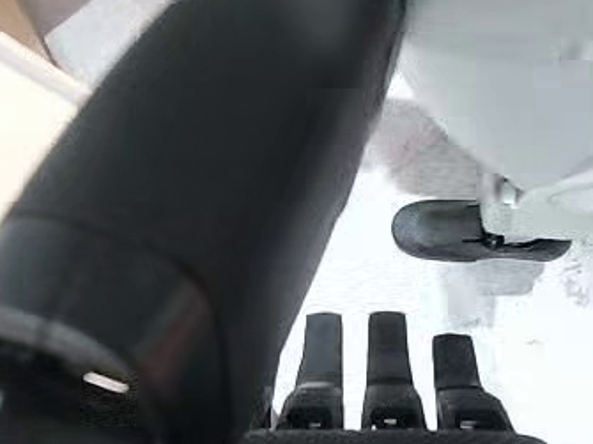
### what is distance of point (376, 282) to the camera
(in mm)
571 mm

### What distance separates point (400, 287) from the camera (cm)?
56.3 cm

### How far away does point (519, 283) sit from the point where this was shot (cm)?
53.7 cm

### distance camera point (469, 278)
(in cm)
54.9 cm

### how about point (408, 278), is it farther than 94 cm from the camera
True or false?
false

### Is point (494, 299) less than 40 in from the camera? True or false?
true

